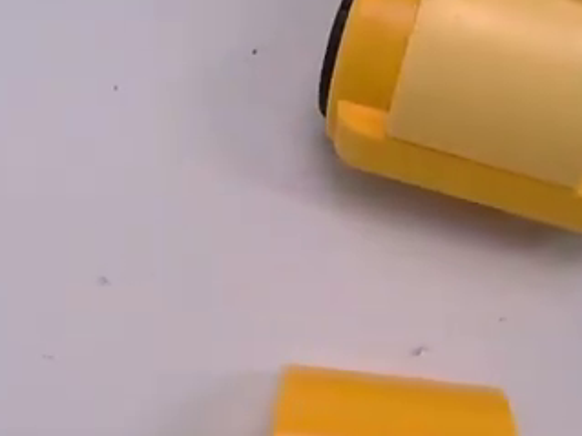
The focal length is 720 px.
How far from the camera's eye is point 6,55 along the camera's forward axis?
15.5 centimetres

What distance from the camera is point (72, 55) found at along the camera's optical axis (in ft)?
0.51

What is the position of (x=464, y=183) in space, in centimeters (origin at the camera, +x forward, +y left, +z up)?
(12.1, -2.9, 0.6)

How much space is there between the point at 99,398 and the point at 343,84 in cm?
6.6

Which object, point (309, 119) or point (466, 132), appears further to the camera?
point (309, 119)

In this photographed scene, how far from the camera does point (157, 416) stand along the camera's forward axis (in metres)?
0.11

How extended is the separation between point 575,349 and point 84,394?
8.2cm

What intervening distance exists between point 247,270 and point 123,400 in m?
0.03

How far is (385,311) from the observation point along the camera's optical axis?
0.12 metres

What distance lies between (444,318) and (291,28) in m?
0.08

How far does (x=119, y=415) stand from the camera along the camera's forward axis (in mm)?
111

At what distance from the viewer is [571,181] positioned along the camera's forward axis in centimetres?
11.3

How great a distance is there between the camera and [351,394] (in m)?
0.10

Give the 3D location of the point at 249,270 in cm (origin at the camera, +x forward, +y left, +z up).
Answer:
(12.7, 0.7, -1.0)

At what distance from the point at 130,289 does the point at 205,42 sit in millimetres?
62

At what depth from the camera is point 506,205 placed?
0.398 feet

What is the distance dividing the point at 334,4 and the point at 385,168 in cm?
5.9

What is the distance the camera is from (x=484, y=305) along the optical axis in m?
0.12

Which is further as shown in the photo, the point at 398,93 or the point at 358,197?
the point at 358,197

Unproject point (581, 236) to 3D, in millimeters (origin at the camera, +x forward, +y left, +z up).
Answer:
(132, -55, -3)
